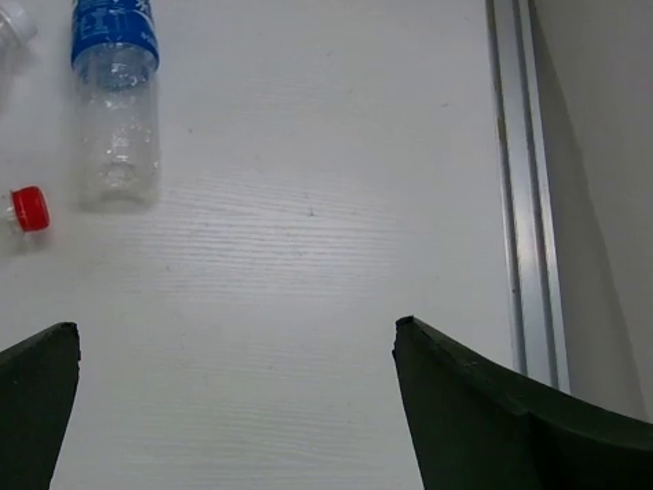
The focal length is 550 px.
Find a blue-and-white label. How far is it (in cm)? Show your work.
Location: (110, 8)
Edge pixels: (73, 15), (151, 18)
Span in pixels = sqrt((151 - 73)^2 + (18 - 15)^2) = 78 px
Actual span ≈ 5.9 cm
Distance from the camera = focal length * actual span / span in pixels = 550 * 5.9 / 78 = 41.6 cm
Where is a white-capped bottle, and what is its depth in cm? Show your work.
Location: (113, 58)
Edge pixels: (74, 73), (154, 73)
Span in pixels = 154 - 74 = 80 px
Actual span ≈ 6.0 cm
Distance from the camera = focal length * actual span / span in pixels = 550 * 6.0 / 80 = 41.2 cm
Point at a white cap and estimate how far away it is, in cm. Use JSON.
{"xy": [13, 13], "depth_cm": 40.6}
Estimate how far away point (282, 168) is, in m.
0.461
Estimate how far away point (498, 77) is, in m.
0.527
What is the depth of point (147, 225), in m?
0.431
